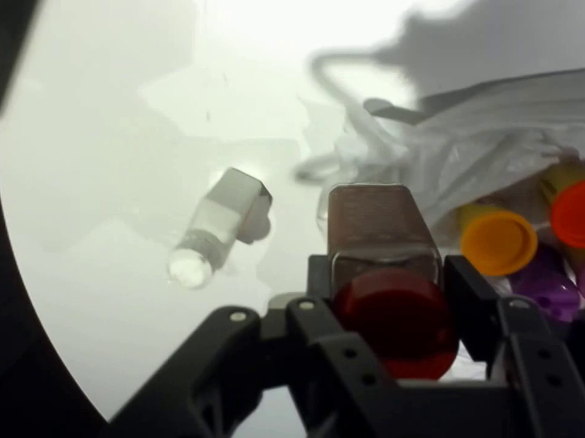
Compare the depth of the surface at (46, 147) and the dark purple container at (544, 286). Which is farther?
surface at (46, 147)
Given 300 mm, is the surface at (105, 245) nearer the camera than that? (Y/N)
N
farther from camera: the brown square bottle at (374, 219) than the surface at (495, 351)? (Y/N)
Y
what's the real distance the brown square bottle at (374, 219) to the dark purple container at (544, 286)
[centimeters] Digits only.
20.6
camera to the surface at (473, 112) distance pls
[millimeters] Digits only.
275
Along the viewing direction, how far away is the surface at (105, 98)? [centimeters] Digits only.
38.0
